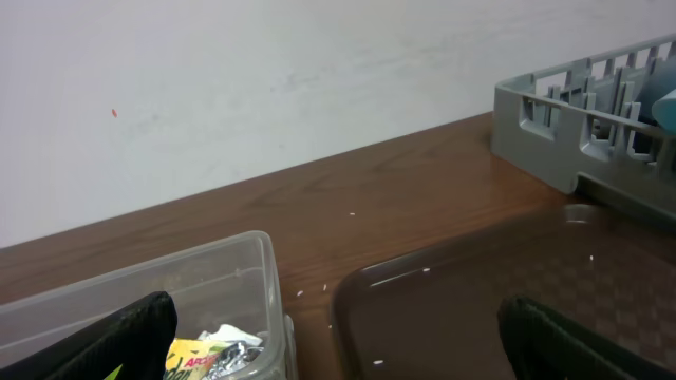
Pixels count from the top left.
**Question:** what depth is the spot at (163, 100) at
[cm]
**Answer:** 53.5 cm

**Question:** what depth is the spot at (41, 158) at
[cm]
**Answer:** 53.3 cm

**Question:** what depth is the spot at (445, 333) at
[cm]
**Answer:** 27.2 cm

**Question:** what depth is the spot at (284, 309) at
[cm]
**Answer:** 33.3 cm

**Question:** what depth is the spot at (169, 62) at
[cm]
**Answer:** 51.5 cm

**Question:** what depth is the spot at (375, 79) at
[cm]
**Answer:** 59.1 cm

